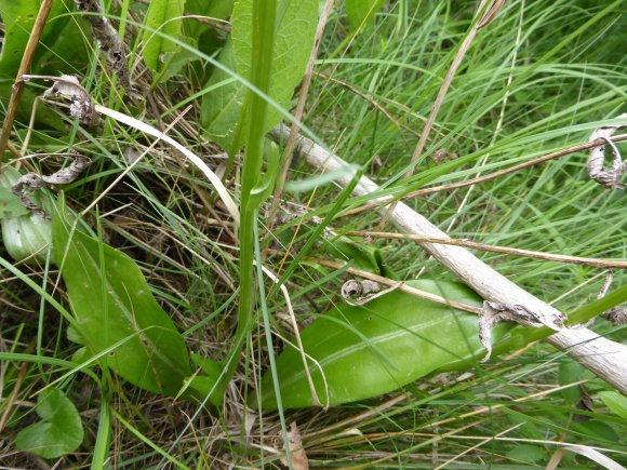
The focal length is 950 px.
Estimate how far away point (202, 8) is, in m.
0.466
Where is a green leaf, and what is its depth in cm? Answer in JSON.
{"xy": [378, 347], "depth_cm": 41.5}
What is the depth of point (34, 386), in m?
0.427
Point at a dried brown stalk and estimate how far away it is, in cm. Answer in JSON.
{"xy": [396, 285], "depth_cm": 41.5}
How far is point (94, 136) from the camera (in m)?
0.438
